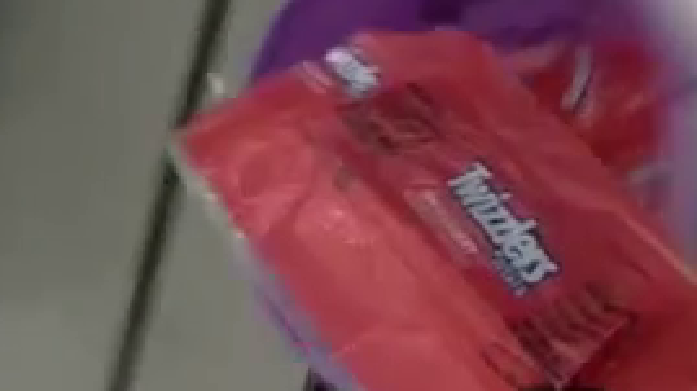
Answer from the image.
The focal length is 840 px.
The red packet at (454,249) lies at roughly 4.8 inches from the camera.
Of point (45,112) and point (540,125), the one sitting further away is point (45,112).
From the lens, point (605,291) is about 4.5 inches away.
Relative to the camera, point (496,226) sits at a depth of 4.9 inches.
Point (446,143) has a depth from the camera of 5.4 inches.
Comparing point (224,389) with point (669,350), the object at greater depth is point (224,389).
